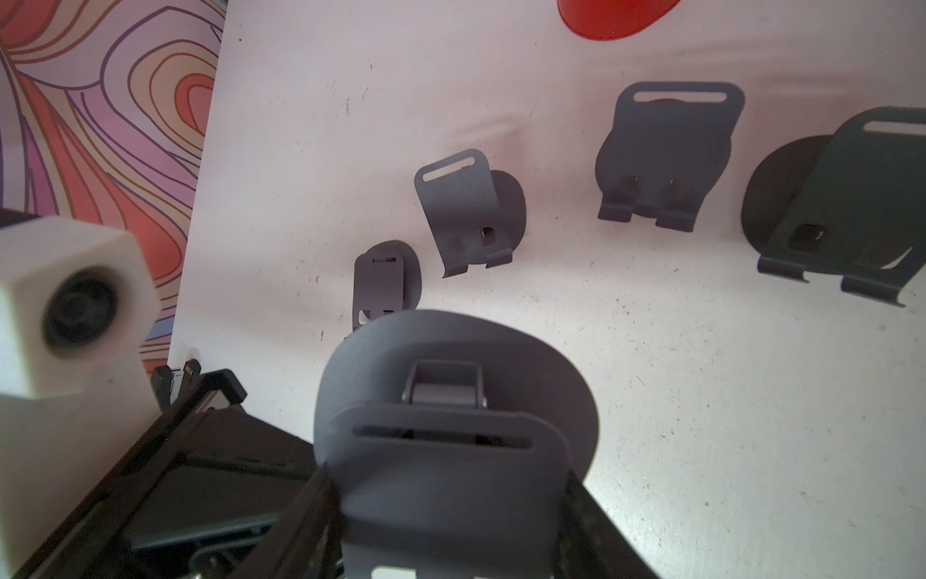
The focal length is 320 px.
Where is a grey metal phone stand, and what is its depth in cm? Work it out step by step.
Position in the image: (663, 155)
Edge pixels: (646, 216), (684, 82)
Apparent size = sqrt((684 - 646)^2 + (216 - 82)^2) = 139 px
Real size ≈ 8.2 cm
Distance from the camera = focal length * real size / apparent size = 320 * 8.2 / 139 = 18.9 cm
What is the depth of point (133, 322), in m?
0.087
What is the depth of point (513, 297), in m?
0.294
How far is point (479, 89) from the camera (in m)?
0.327
